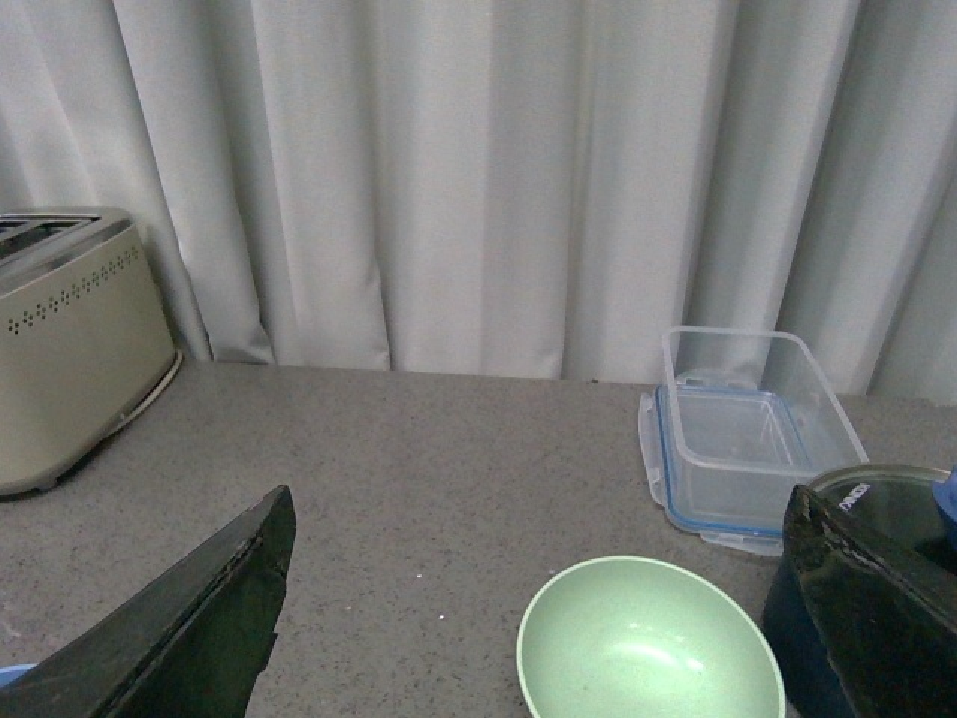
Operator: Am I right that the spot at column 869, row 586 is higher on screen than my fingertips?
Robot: No.
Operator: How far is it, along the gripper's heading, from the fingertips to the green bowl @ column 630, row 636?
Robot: 15 cm.
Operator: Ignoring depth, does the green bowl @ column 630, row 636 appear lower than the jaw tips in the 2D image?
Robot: Yes.
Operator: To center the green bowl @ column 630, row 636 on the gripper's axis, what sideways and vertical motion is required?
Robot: 8 cm right / 25 cm down.
